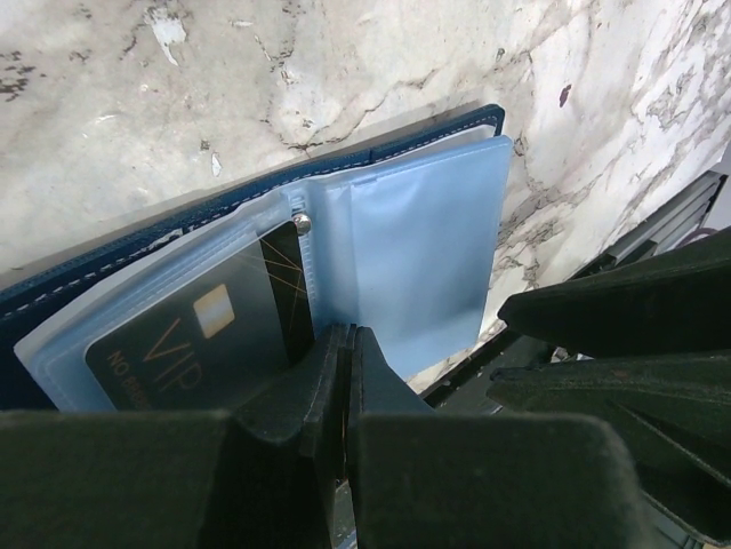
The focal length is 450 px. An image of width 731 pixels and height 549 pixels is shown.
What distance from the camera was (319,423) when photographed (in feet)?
0.247

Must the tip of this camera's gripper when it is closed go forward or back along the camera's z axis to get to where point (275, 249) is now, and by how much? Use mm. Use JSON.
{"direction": "back", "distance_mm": 41}

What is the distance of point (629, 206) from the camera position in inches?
13.88

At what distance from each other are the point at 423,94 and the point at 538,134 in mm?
84

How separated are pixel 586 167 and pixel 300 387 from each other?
22.7cm

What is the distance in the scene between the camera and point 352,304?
13.6cm

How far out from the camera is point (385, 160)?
0.400ft

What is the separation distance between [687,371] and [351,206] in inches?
3.94

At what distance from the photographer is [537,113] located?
0.186 meters

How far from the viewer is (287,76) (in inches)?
4.02

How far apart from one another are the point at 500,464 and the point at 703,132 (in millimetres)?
501

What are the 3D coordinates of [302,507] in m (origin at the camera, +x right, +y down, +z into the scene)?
(-0.010, 0.032, 0.064)

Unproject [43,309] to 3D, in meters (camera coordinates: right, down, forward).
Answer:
(-0.059, 0.005, 0.081)

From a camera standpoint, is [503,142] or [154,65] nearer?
[154,65]

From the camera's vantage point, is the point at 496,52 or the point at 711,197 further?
the point at 711,197

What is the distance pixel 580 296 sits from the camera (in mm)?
159

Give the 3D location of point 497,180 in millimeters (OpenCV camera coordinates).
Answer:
(40, -31, 141)

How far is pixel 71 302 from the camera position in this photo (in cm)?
8.3

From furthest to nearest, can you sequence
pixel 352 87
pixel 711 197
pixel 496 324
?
pixel 711 197 → pixel 496 324 → pixel 352 87

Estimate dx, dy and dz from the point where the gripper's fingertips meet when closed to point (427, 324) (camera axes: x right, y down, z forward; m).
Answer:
(0.028, -0.003, 0.014)

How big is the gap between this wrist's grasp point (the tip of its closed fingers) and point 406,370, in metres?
0.035

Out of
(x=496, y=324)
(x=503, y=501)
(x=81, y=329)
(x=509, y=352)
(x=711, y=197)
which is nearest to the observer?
(x=503, y=501)

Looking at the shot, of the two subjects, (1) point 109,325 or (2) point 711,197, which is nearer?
(1) point 109,325

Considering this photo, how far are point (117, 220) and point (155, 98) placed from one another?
0.084ft

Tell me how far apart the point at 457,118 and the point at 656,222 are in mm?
387

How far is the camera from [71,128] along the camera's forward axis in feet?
0.257

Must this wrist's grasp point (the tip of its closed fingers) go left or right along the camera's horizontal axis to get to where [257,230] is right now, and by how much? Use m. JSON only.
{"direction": "left", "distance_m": 0.019}
